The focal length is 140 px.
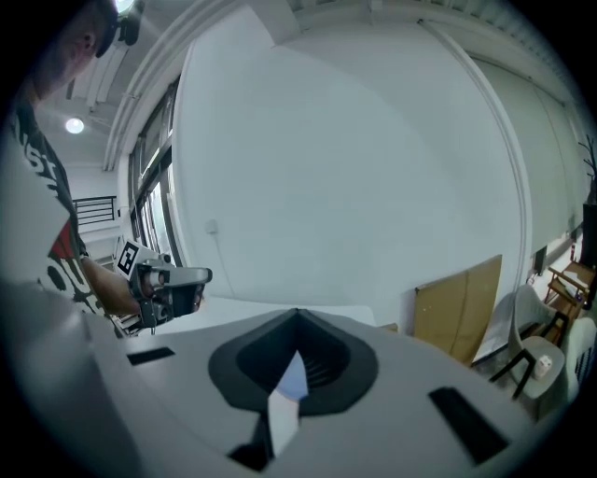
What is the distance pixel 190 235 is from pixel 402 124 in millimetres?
1443

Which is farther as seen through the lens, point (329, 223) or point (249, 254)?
point (249, 254)

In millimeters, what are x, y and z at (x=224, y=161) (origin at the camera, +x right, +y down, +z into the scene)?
(-442, -448, 709)

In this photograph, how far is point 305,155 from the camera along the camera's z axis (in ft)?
1.866

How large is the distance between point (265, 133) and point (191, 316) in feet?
3.592

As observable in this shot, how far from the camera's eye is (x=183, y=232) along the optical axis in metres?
0.901

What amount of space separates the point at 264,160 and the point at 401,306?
97.1 cm

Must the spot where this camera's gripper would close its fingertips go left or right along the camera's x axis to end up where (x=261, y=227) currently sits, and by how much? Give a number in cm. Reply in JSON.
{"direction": "left", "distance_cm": 18.7}

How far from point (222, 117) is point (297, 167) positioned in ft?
2.188

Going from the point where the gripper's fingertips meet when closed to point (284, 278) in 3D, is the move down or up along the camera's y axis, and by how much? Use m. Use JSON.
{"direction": "down", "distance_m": 0.155}

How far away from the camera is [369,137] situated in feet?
1.555

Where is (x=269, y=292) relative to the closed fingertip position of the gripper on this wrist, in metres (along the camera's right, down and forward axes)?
(-0.167, 0.256, 0.654)

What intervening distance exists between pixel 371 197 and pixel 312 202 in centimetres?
24.5

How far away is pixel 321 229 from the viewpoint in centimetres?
60.6

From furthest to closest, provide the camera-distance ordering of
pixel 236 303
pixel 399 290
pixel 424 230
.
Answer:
pixel 236 303 → pixel 399 290 → pixel 424 230

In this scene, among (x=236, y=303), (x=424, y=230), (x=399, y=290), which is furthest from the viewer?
(x=236, y=303)

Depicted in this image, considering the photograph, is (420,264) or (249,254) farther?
(249,254)

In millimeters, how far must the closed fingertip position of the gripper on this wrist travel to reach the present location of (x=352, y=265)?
542

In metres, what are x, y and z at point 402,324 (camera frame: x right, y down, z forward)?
(0.519, 0.435, 0.552)

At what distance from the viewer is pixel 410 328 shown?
540mm

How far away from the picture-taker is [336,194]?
1.840 ft

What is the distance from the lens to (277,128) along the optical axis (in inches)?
22.88

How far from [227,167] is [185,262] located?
5.279 feet

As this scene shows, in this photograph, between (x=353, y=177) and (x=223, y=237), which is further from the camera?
(x=223, y=237)

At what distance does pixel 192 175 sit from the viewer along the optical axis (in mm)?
823

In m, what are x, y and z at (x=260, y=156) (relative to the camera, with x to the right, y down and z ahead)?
(-0.195, -0.410, 0.633)

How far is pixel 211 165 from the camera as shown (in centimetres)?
74.7
